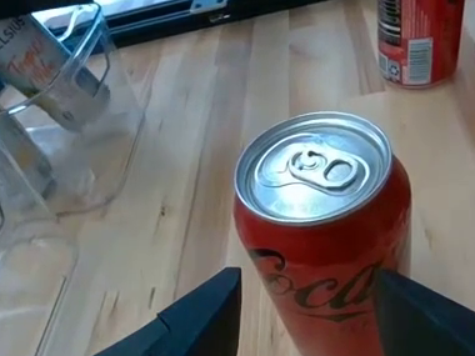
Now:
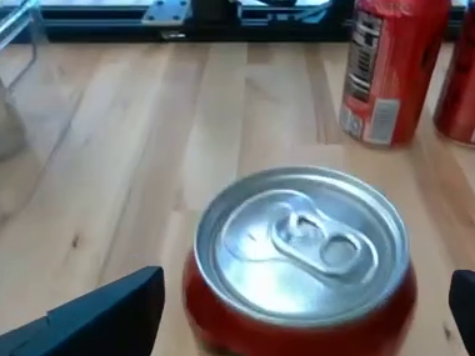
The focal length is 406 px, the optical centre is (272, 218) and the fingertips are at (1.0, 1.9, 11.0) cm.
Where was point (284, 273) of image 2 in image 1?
[299, 191]
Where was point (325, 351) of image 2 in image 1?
[334, 240]
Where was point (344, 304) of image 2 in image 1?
[343, 205]
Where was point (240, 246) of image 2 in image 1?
[267, 178]
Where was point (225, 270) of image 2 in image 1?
[258, 195]
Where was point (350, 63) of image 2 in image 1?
[379, 10]
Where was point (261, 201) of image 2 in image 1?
[282, 145]
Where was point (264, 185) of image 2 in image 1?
[283, 133]
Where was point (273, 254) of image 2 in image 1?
[290, 180]
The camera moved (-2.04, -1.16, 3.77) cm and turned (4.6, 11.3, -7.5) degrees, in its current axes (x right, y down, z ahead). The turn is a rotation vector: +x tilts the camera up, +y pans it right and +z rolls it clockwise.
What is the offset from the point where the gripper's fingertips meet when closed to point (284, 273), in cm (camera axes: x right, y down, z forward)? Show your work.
In image 1: (299, 191)
Lens distortion: small
Corrected for the turn = (299, 191) rotated by (-4.6, -11.3, 7.5) degrees = (220, 222)
Parallax in x = 220 - 284 = -64 px
Pixels from centre = 220 - 272 = -52 px
Depth = (focal length * move right - pixels from centre * move ahead) / parallax = (406 * (-2.04) - (-52) * 3.77) / (-64) = (-828.24 - (-196.04)) / (-64) = -632.2 / (-64) = 9.9 cm
Right of the camera = (x - centre x) * depth / focal length = (284 - 272) * 9.9 / 406 = 0.3 cm
Down from the camera = (y - centre y) * depth / focal length = (273 - 218) * 9.9 / 406 = 1.3 cm
Offset = (right, down, depth) - fingertips = (0.3, 1.3, 9.9) - (1.0, 1.9, 11.0) = (-0.7, -0.6, -1.1) cm
Would closing now pinch that exact spot? yes
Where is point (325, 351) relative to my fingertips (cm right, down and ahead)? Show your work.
In image 1: (334, 240)
Lens distortion: small
Corrected for the turn = (334, 240) rotated by (-4.6, -11.3, 7.5) degrees = (248, 275)
Parallax in x = 248 - 325 = -77 px
Pixels from centre = 248 - 272 = -24 px
Depth = (focal length * move right - pixels from centre * move ahead) / parallax = (406 * (-2.04) - (-24) * 3.77) / (-77) = (-828.24 - (-90.48)) / (-77) = -737.76 / (-77) = 9.6 cm
Right of the camera = (x - centre x) * depth / focal length = (325 - 272) * 9.6 / 406 = 1.3 cm
Down from the camera = (y - centre y) * depth / focal length = (351 - 218) * 9.6 / 406 = 3.1 cm
Offset = (right, down, depth) - fingertips = (1.3, 3.1, 9.6) - (1.0, 1.9, 11.0) = (0.3, 1.2, -1.4) cm
Would closing now pinch that exact spot? yes
